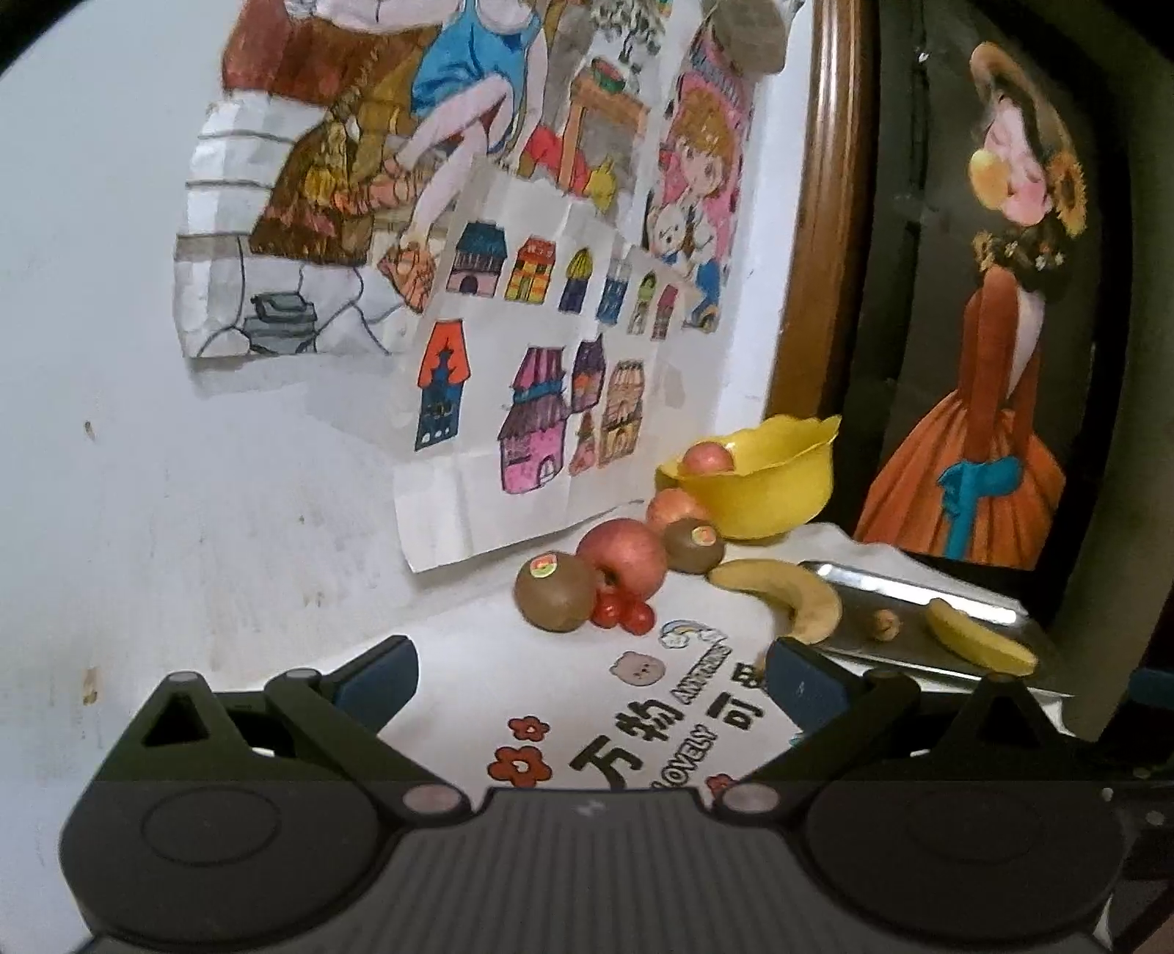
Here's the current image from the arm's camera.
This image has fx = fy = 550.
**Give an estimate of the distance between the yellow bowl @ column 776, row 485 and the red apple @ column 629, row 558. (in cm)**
~22.6 centimeters.

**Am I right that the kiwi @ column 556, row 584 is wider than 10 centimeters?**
Nope.

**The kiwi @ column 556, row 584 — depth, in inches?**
~14.7 inches.

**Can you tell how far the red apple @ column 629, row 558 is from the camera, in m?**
~0.408 meters.

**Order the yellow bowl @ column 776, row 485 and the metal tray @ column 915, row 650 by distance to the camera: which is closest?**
The metal tray.

